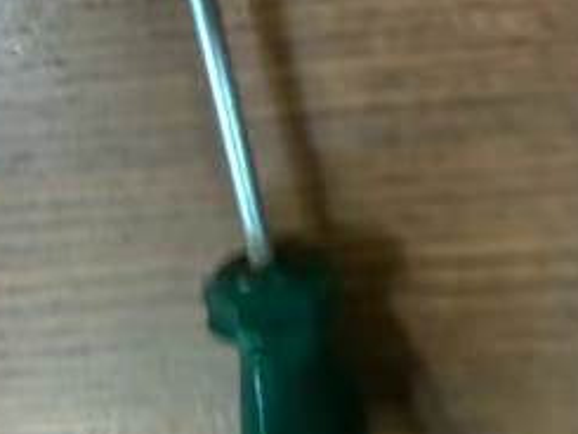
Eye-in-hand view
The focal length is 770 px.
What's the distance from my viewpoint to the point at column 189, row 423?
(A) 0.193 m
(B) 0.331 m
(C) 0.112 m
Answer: (C)
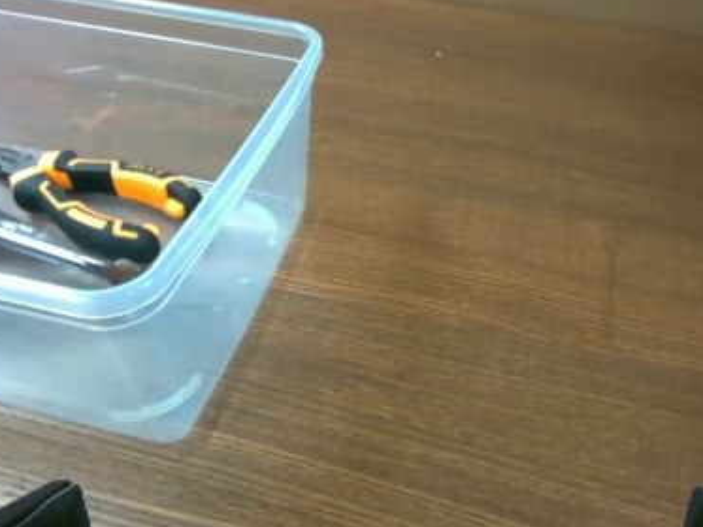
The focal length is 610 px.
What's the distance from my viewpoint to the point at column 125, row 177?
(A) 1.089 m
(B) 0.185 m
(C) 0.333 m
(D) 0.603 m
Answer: (C)
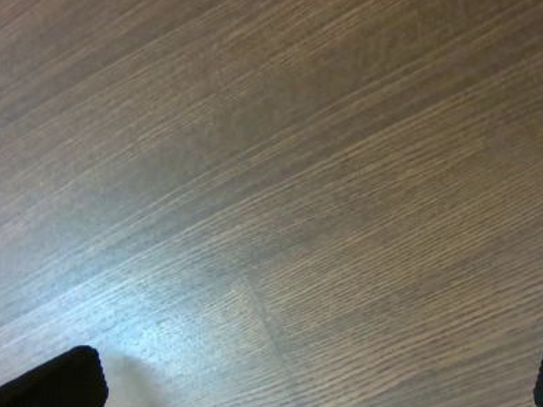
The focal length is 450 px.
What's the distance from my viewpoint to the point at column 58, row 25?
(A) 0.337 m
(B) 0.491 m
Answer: (A)
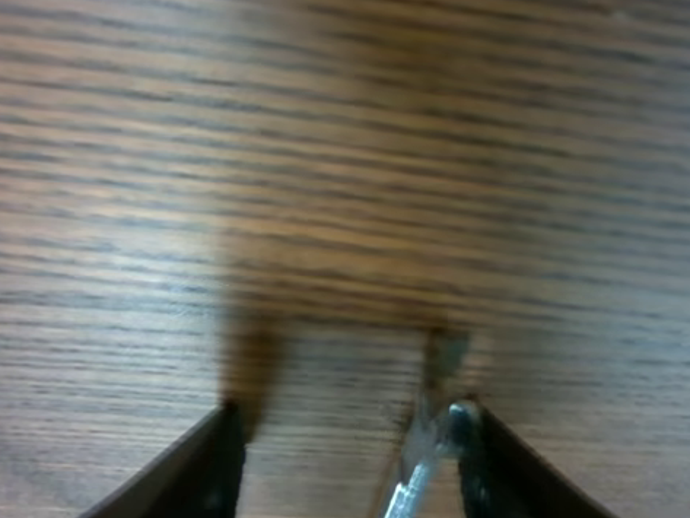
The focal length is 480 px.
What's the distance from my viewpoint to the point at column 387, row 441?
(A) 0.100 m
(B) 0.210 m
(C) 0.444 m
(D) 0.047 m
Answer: (A)
